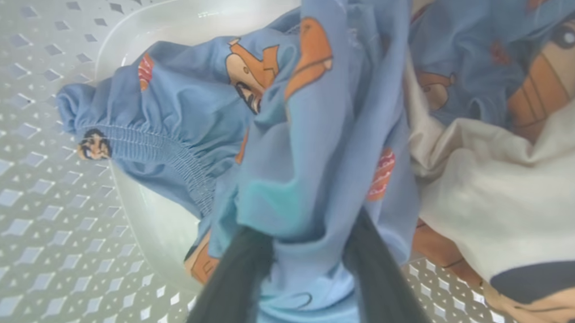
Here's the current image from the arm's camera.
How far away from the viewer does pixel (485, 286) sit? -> around 12.2 cm
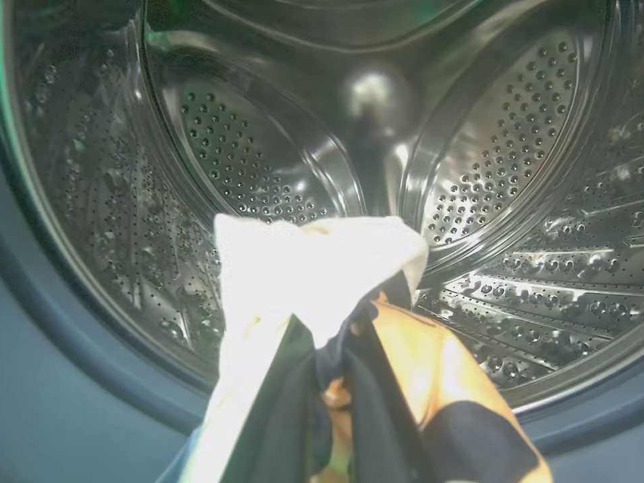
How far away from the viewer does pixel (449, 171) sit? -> around 38.7 cm
